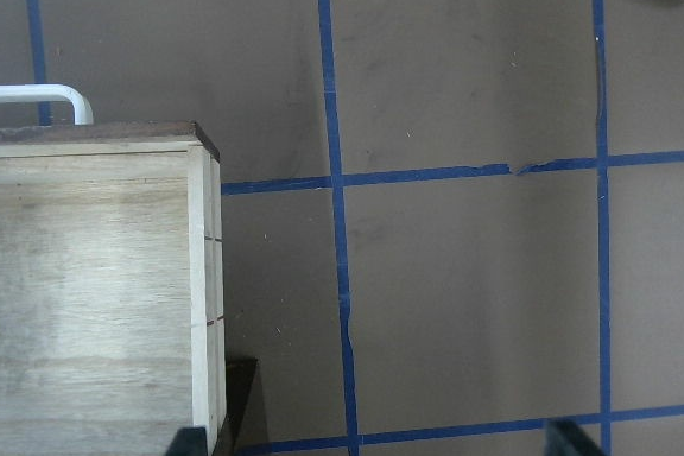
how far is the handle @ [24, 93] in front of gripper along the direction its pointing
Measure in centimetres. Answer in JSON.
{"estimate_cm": 19.5}
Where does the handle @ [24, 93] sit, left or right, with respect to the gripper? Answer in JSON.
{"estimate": "left"}
